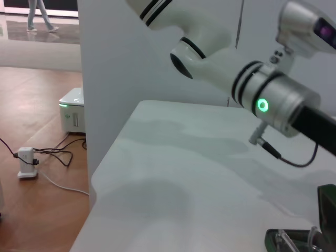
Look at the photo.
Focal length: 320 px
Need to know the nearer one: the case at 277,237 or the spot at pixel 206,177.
case at 277,237
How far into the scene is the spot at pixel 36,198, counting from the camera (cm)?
158.7
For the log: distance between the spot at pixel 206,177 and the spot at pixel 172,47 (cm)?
38.7
